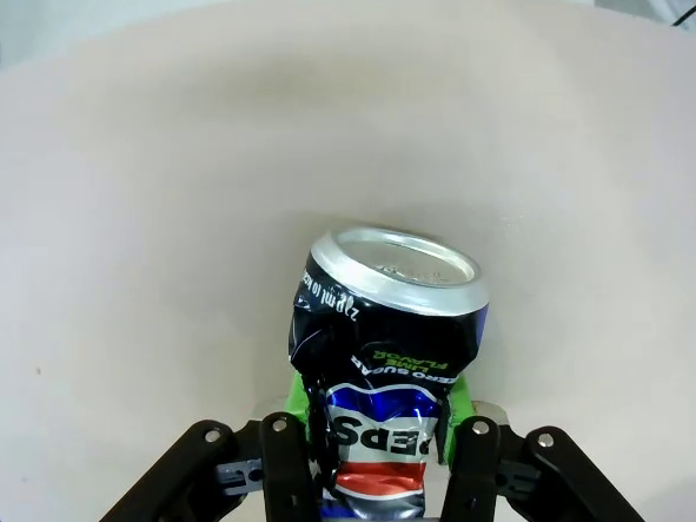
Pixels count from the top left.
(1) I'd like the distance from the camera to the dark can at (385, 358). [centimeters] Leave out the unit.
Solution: 10.7
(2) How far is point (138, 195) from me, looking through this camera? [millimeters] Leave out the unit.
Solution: 142
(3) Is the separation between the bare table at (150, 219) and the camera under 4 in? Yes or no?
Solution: no
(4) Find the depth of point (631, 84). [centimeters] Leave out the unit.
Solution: 12.4
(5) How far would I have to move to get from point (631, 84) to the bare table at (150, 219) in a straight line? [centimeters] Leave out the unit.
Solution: 18.5
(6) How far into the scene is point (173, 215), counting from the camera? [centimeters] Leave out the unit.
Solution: 14.3
